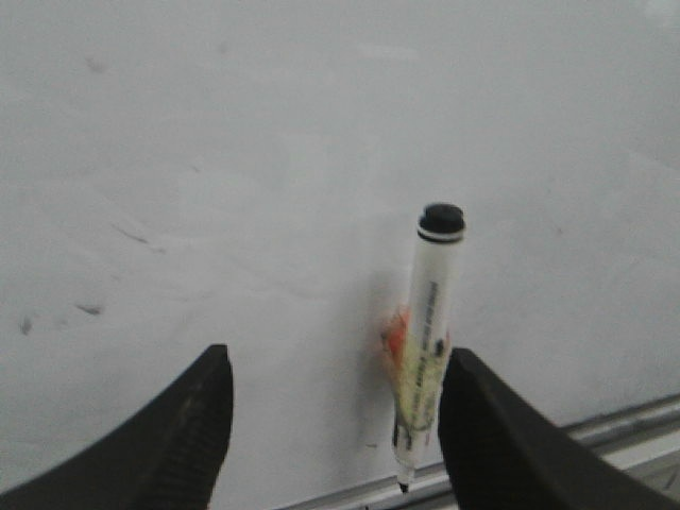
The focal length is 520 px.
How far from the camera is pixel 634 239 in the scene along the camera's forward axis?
24.1 cm

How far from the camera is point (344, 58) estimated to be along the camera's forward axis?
0.16 m

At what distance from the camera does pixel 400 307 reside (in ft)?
0.67

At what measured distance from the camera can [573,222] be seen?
0.22m

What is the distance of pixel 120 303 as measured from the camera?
0.541ft

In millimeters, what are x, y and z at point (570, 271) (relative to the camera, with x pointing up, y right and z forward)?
(-17, 102, 234)

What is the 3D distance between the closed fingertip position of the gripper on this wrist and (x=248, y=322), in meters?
0.07

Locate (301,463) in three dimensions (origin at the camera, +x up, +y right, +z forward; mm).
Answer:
(-98, -17, 225)

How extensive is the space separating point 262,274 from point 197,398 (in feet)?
0.30

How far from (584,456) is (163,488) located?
58 mm

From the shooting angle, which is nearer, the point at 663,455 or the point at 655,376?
the point at 655,376

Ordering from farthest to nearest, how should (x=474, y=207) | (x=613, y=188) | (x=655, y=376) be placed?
(x=655, y=376)
(x=613, y=188)
(x=474, y=207)

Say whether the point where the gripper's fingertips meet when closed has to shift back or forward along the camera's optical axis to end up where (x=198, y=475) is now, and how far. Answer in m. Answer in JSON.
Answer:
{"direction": "back", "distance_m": 0.029}

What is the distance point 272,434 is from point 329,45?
148mm

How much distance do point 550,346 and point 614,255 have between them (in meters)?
0.05

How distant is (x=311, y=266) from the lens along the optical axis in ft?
0.59

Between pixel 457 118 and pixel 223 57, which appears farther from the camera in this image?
pixel 457 118

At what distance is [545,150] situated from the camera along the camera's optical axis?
0.20 meters

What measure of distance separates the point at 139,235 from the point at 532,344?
183 mm

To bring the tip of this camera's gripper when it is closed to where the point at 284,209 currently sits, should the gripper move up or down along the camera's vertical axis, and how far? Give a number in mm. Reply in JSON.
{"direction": "up", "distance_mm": 41}

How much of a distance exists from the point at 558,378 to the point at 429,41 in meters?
0.19

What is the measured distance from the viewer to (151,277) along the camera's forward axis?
16.5 centimetres

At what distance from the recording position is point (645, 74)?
7.86 inches

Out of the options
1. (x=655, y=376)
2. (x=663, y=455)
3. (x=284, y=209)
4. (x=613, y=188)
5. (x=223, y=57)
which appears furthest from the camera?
(x=663, y=455)

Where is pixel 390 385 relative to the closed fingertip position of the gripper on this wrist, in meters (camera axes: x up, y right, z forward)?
(-0.031, 0.022, 0.107)

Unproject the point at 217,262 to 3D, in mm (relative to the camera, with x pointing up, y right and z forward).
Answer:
(-9, -40, 170)
